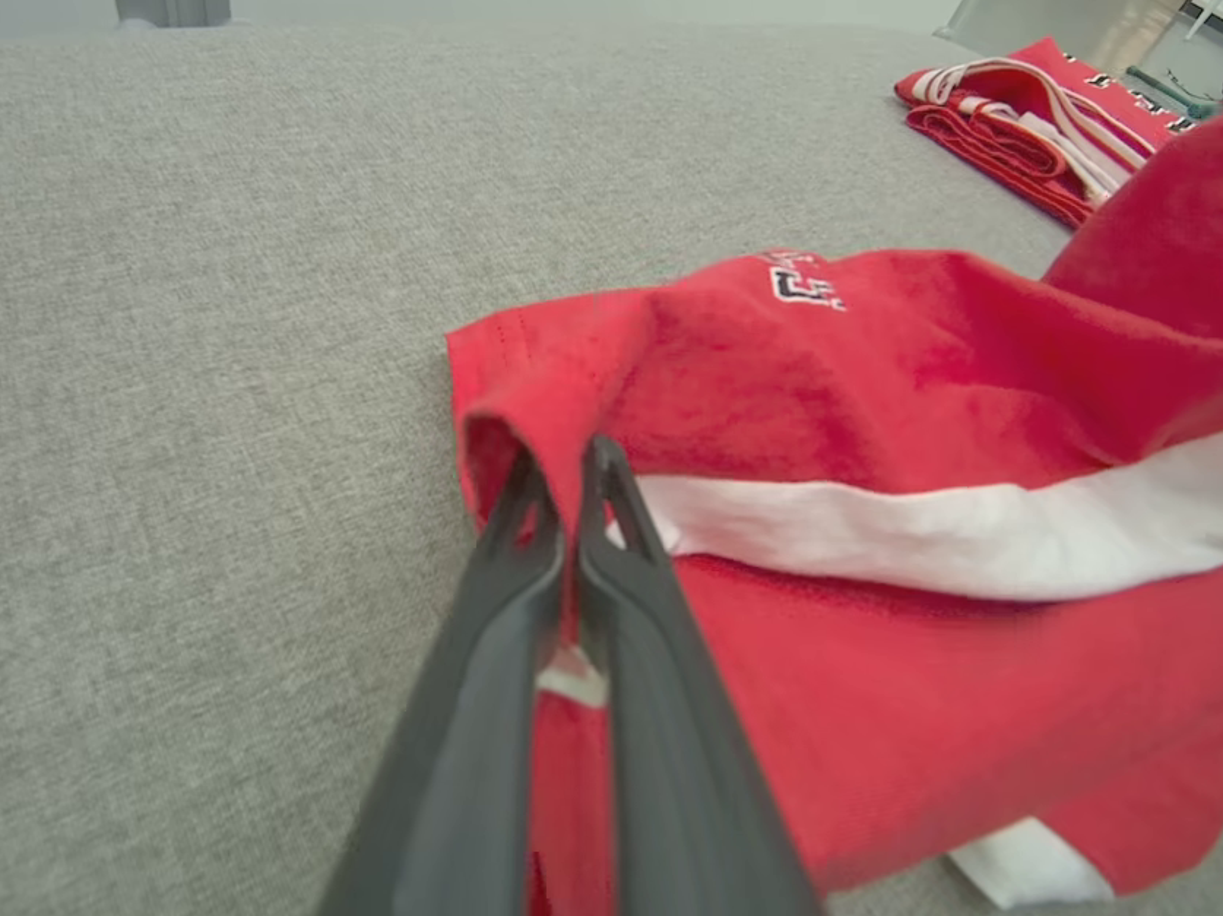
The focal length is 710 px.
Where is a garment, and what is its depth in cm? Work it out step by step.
Location: (1049, 506)
Endpoints: (972, 256), (1163, 877)
Apparent span = √((1163 - 972)² + (877 - 256)²) = 650 px
Actual span ≈ 13.3 cm
Depth = focal length × actual span / apparent span = 710 × 13.3 / 650 = 14.5 cm
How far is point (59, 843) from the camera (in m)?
0.10
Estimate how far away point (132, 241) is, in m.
0.17
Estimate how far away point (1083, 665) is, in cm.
13.0
